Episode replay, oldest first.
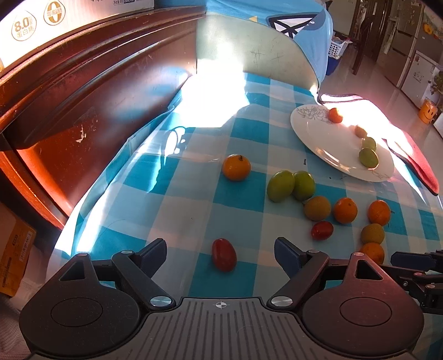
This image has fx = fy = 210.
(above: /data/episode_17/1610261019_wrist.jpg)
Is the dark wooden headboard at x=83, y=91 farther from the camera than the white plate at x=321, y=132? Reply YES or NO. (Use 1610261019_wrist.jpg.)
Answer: NO.
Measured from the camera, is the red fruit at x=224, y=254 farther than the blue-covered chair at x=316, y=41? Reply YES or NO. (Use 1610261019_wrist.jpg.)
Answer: NO.
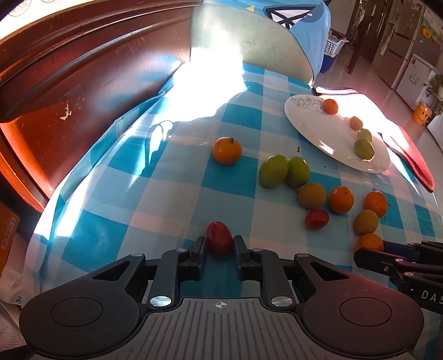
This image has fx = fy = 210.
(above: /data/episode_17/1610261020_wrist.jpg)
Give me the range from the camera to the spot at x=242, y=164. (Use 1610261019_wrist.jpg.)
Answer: The spot at x=242, y=164 appears at a camera distance of 22.6 cm.
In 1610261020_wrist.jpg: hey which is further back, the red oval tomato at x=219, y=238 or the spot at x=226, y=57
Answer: Comparing the spot at x=226, y=57 and the red oval tomato at x=219, y=238, the more distant object is the spot at x=226, y=57.
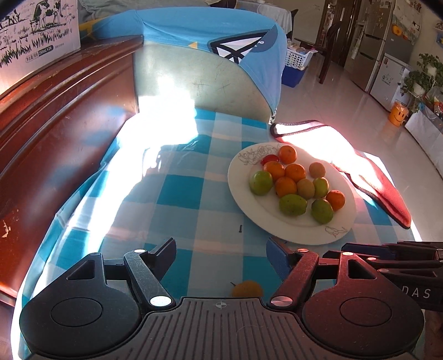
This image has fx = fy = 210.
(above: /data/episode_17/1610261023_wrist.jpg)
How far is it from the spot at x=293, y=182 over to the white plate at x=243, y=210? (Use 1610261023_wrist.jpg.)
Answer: The direct distance between the spot at x=293, y=182 and the white plate at x=243, y=210 works out to 8.3 cm.
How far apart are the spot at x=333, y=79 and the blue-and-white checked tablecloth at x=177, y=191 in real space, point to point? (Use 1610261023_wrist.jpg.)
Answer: distance from the spot at x=333, y=79 to the blue-and-white checked tablecloth at x=177, y=191 is roughly 290.1 cm
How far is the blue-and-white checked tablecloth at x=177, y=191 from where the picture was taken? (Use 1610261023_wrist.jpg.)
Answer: The camera depth at the blue-and-white checked tablecloth at x=177, y=191 is 27.6 cm.
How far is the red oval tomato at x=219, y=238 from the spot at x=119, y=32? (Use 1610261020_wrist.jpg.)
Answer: Straight-line distance, the red oval tomato at x=219, y=238 to the spot at x=119, y=32: 24.7 cm.
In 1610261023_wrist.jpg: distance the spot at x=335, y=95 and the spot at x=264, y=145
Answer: Between the spot at x=335, y=95 and the spot at x=264, y=145, the distance is 200.2 cm.
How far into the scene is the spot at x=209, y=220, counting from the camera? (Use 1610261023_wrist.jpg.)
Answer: Along the camera's viewing axis, the spot at x=209, y=220 is 25.1 cm out.
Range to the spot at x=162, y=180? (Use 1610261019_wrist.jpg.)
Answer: Relative to the camera, the spot at x=162, y=180 sits at a depth of 23.8 cm.
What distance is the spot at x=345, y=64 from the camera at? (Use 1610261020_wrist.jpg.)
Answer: The camera depth at the spot at x=345, y=64 is 193.0 cm.
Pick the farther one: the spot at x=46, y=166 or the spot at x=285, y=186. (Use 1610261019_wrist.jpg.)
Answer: Of the spot at x=46, y=166 and the spot at x=285, y=186, the one sitting further away is the spot at x=285, y=186.
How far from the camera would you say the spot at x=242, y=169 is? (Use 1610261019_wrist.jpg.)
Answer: From where the picture was taken, the spot at x=242, y=169 is about 22.7 cm away.
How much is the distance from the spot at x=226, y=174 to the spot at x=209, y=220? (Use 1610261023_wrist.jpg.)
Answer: In the real scene, the spot at x=226, y=174 and the spot at x=209, y=220 are separated by 8.8 cm, point to point.
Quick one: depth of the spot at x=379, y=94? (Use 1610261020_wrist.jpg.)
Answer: The camera's distance to the spot at x=379, y=94 comes out to 157.7 cm.
